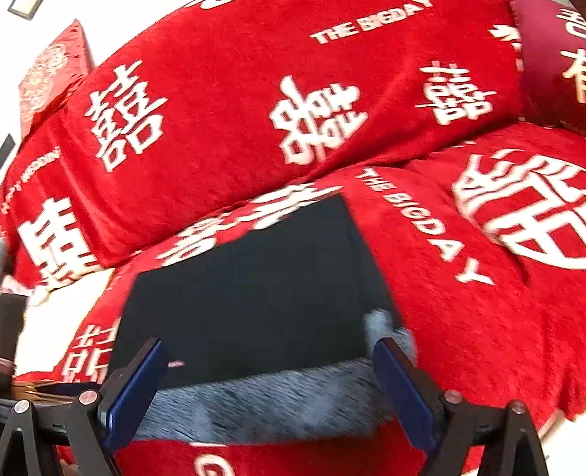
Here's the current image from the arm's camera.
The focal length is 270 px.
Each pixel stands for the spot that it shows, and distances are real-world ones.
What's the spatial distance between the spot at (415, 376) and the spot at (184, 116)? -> ~0.584 m
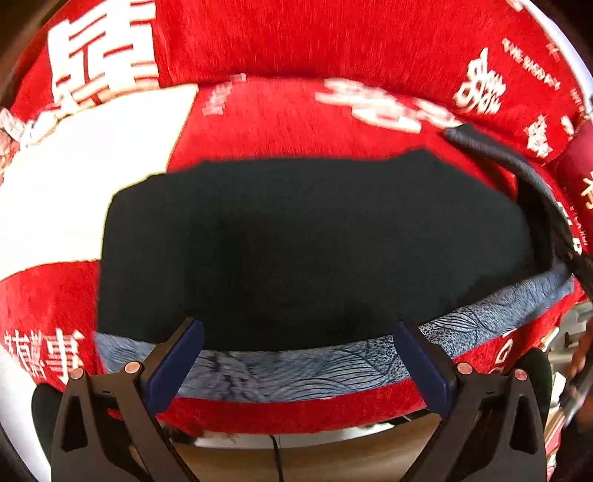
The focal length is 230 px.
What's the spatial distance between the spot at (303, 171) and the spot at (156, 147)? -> ~0.200 m
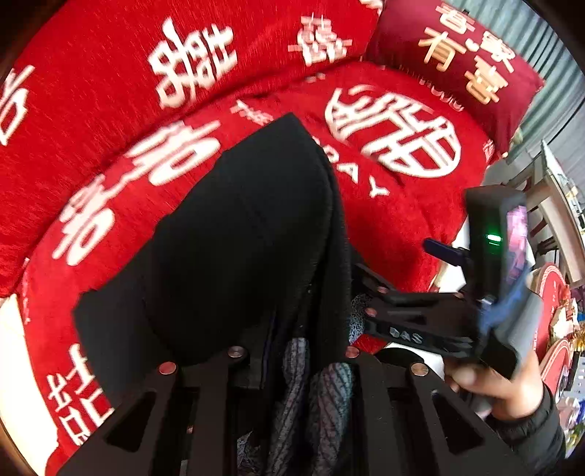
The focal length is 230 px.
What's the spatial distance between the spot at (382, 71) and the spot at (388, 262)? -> ~0.636 m
